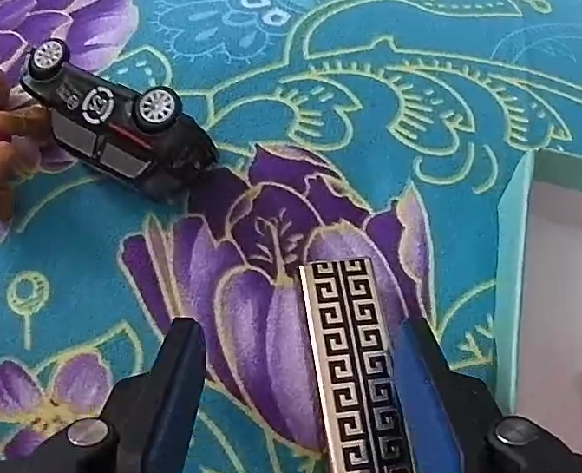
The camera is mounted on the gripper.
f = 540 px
The distance from the camera to point [124, 140] is 14.1 cm.
The real-world distance between point [114, 420] and point [302, 421] is approximately 6.0 cm.
From point [19, 358] to point [525, 344] it is 14.2 cm.
Point [238, 267] appears at a camera distance of 15.3 cm.
From where the picture was taken, point [302, 421] is about 13.1 cm away.
The distance between the lens and point [525, 344] is 14.2 cm.
The camera is separated from point [114, 420] by 8.3 cm.
The estimated depth of point [164, 268] from the camera is 15.0 cm.
